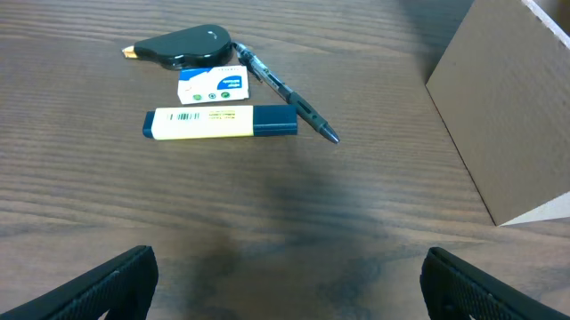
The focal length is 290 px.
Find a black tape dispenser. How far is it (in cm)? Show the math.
Location: (194, 47)
Opposite edges: (123, 52), (230, 44)
Size in pixels = √((230 − 123)² + (52 − 44)²) = 107 px
True size ≈ 10.0 cm
Distance from the camera = focal length × true size / size in pixels = 290 × 10.0 / 107 = 27.1 cm
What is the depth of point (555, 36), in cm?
14.0
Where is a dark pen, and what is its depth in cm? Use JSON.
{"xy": [248, 59], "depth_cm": 26.0}
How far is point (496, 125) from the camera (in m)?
0.179
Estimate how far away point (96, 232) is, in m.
0.186
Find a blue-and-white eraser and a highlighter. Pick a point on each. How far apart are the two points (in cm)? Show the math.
Blue-and-white eraser: pixel (208, 84), depth ≈ 23.3 cm
Highlighter: pixel (218, 121), depth ≈ 21.6 cm
Gap across the image ≈ 3.4 cm
Depth gap = 23.3 − 21.6 = 1.7 cm
Total distance = √(gap across the image² + depth gap²) = √(3.4² + 1.7²) = 3.8 cm
